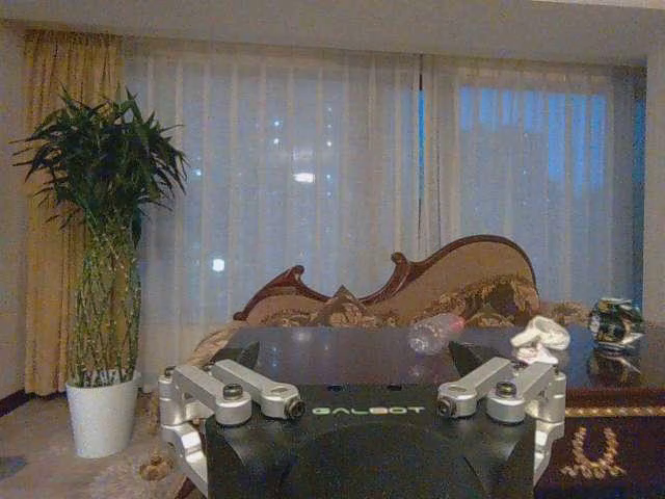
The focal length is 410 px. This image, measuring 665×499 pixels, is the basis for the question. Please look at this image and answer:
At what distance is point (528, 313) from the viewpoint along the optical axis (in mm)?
2051

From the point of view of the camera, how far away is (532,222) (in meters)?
3.06

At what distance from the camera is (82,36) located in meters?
2.62

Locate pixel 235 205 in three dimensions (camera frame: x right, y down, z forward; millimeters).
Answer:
(-694, -346, 2877)

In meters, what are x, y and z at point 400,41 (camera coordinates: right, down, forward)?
(0.419, -1.347, 2.568)

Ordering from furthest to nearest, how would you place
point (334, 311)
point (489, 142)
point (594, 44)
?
point (489, 142) > point (594, 44) > point (334, 311)

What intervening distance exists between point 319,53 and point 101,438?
269.0 cm

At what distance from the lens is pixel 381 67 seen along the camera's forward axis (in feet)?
9.59

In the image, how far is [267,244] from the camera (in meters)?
2.91

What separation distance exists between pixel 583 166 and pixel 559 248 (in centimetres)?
65.8

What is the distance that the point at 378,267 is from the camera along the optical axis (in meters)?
2.98

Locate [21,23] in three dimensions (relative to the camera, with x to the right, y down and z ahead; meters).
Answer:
(-1.892, -1.398, 2.463)

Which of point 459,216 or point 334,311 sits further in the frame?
point 459,216

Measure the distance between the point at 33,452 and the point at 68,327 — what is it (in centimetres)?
81.6

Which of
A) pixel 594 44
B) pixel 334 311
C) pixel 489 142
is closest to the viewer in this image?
pixel 334 311

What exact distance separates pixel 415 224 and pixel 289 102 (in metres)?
1.24

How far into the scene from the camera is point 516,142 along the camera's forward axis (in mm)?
3058

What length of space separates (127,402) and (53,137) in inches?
52.77

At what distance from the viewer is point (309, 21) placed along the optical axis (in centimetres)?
234.1

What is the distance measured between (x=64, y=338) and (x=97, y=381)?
0.77 meters

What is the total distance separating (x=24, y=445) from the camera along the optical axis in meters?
2.07

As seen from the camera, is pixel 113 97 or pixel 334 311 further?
pixel 113 97
